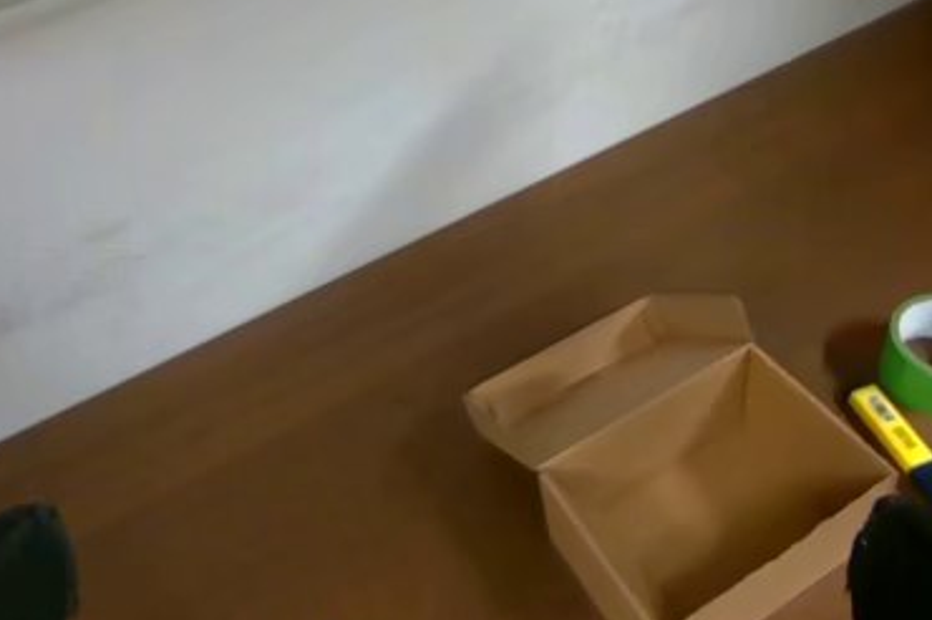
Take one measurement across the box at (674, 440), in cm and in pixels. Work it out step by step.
Real size ≈ 26.4 cm
Endpoints: (594, 326), (787, 600)
Apparent size = √((787 − 594)² + (600 − 326)²) = 335 px
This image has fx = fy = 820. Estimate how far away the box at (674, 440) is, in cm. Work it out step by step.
Depth = focal length × real size / apparent size = 820 × 26.4 / 335 = 64.6 cm
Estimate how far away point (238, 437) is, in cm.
74.5
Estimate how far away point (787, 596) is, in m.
0.560
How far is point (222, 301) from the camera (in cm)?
81.8
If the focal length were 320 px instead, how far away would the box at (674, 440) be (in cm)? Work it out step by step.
Depth = focal length × real size / apparent size = 320 × 26.4 / 335 = 25.2 cm
